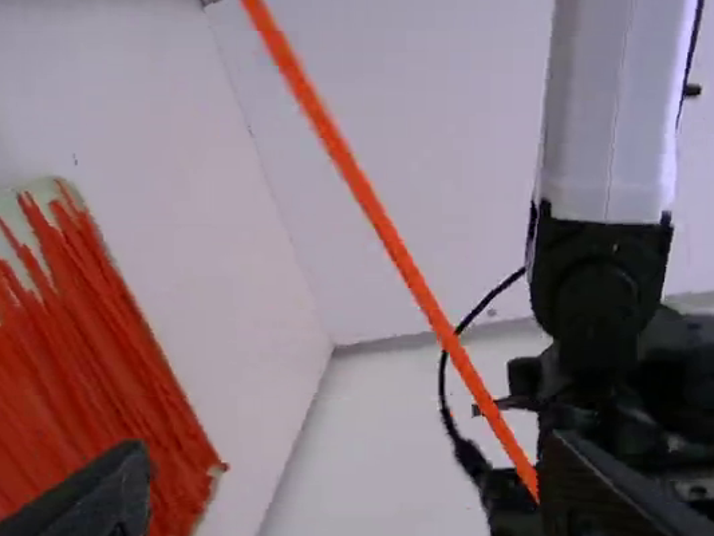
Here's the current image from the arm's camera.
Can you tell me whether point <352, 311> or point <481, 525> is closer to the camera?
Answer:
point <481, 525>
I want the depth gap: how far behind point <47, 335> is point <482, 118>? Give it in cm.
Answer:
about 35 cm
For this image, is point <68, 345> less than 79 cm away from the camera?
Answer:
yes
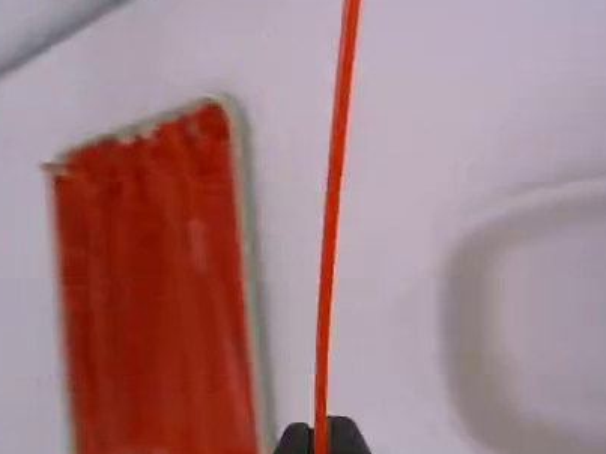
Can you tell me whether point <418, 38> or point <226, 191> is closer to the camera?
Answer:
point <418, 38>
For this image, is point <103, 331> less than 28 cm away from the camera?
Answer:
no
